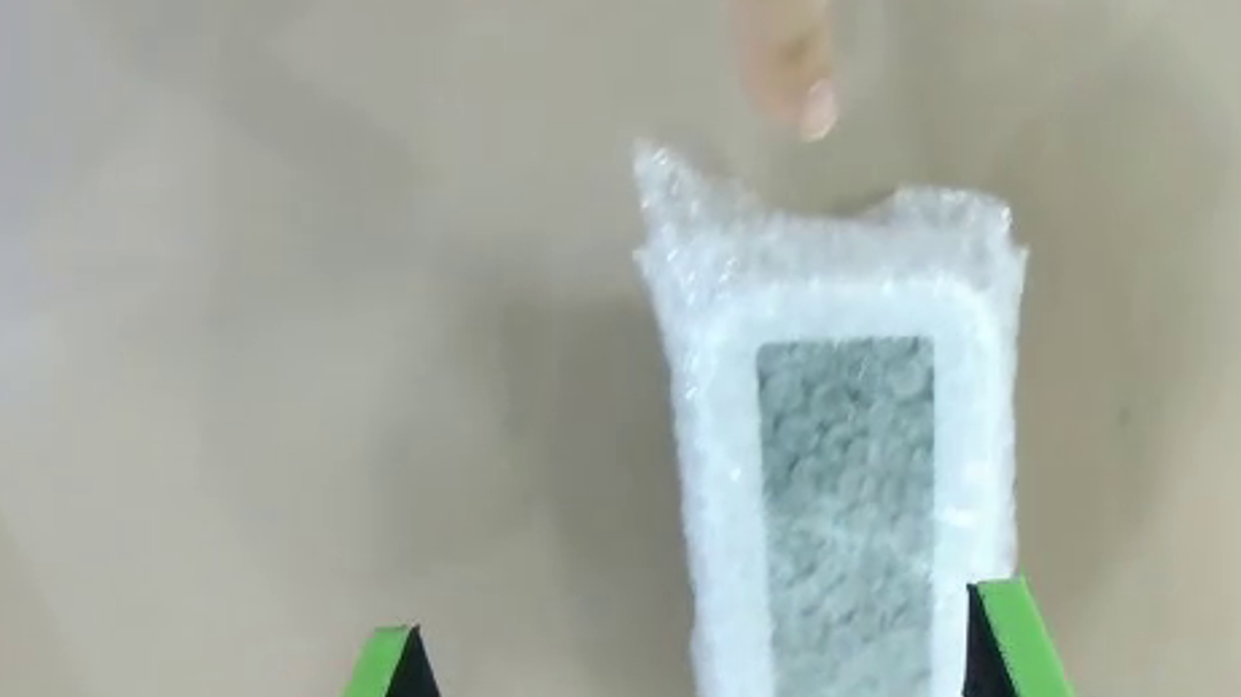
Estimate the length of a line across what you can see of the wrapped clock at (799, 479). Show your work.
True size ≈ 7.9 cm
Endpoints: (681, 475), (1012, 487)
Apparent size = √((1012 - 681)² + (487 - 475)²) = 331 px
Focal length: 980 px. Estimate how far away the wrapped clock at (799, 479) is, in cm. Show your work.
Depth = focal length × true size / apparent size = 980 × 7.9 / 331 = 23.4 cm
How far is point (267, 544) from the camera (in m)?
0.308
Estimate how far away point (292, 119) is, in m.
0.274
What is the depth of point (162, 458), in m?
0.306
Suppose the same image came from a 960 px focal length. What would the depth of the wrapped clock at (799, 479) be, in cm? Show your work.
Depth = focal length × true size / apparent size = 960 × 7.9 / 331 = 22.9 cm
